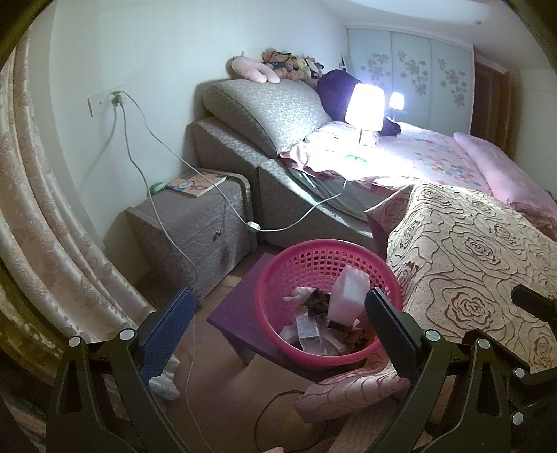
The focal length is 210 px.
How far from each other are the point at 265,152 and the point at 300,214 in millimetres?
332

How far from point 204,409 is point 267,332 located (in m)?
0.647

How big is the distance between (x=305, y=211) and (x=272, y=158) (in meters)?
0.294

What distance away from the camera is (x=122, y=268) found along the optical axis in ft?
2.687

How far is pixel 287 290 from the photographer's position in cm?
36.9

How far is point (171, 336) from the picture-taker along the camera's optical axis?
0.263 ft

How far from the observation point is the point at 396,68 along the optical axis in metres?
2.319

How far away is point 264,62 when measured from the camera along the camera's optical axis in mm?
1188

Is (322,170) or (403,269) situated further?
(322,170)

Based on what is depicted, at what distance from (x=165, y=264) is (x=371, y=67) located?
387.7cm

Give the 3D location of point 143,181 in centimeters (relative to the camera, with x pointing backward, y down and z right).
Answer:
(-83.4, -23.2, -62.0)

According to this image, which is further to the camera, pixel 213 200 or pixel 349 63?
pixel 349 63

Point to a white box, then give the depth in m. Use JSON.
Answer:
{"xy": [348, 296], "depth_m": 0.287}

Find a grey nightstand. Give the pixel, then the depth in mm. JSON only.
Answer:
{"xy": [195, 223], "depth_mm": 754}

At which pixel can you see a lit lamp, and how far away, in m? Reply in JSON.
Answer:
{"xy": [364, 108], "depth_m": 0.711}

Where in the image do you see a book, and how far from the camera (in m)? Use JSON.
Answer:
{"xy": [197, 183], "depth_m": 0.898}

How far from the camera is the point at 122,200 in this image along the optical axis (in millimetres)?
759

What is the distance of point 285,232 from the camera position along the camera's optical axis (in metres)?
1.028

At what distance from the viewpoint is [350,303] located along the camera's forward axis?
28.7 centimetres

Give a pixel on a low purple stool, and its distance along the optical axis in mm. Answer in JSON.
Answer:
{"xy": [240, 303], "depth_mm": 479}

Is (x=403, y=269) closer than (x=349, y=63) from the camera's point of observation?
Yes

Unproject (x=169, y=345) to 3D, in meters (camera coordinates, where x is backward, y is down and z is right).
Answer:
(-0.076, 0.050, -0.048)

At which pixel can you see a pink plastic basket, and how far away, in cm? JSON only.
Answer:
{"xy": [279, 268], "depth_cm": 34.1}
